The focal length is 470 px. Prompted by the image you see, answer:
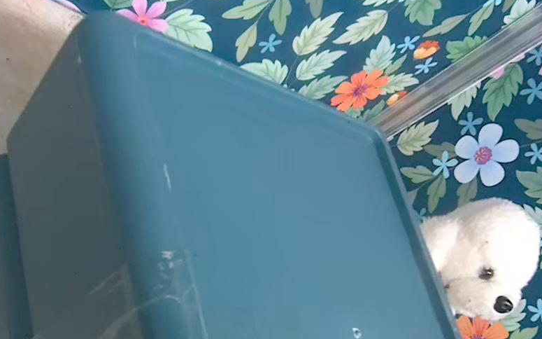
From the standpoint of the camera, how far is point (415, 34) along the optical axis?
723 millimetres

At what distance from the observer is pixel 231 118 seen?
174 millimetres

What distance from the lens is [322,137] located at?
0.221 m

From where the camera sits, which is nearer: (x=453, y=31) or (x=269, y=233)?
(x=269, y=233)

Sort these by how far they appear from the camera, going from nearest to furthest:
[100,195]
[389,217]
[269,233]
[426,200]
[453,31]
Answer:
[100,195] < [269,233] < [389,217] < [453,31] < [426,200]

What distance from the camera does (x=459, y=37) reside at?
29.82 inches

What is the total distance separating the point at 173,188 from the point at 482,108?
749mm

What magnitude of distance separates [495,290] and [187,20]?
0.445 metres

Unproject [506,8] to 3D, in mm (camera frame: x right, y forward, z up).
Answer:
(315, 738, 196)

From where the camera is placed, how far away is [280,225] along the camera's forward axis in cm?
16.8

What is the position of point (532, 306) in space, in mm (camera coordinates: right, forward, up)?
(364, 692, -186)

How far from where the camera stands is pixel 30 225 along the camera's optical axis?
0.155m

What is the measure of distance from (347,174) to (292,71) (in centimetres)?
49.4

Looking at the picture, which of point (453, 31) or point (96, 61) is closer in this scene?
point (96, 61)

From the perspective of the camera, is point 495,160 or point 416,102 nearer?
point 495,160

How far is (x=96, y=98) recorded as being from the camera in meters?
0.138

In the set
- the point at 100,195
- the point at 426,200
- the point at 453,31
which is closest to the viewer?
the point at 100,195

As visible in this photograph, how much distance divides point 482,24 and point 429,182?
22.5 cm

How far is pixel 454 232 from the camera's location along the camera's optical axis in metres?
0.559

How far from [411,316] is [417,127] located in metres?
0.682

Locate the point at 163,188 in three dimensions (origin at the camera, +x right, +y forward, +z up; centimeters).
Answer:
(-3.1, 13.1, -0.6)

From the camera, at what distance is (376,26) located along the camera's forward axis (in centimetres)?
68.5

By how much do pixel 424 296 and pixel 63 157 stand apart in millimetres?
173
